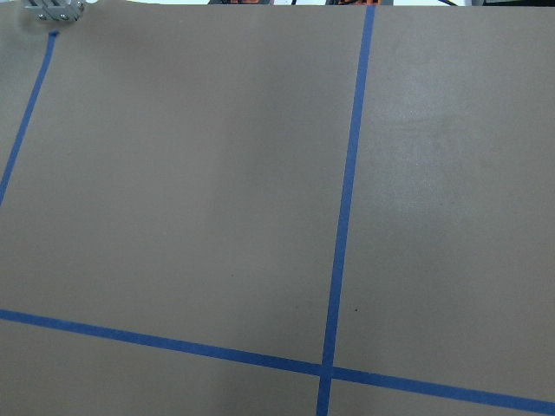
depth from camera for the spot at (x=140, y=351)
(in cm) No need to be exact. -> 39 cm
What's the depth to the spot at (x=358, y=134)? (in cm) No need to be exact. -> 42 cm
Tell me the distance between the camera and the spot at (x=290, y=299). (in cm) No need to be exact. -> 38 cm
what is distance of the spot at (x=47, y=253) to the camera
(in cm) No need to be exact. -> 44 cm
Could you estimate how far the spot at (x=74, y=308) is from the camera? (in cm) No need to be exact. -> 41 cm
